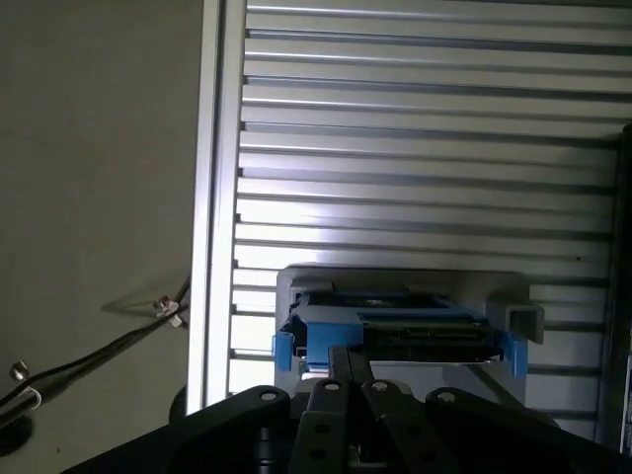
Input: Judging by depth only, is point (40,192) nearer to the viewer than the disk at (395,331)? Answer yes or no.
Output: no
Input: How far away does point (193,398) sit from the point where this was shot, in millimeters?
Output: 344 mm
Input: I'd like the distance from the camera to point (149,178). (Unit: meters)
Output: 1.161 m
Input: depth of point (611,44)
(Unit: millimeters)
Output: 332 mm
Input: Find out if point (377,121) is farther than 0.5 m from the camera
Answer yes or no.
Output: no
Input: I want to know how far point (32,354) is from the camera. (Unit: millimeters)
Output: 1238 mm
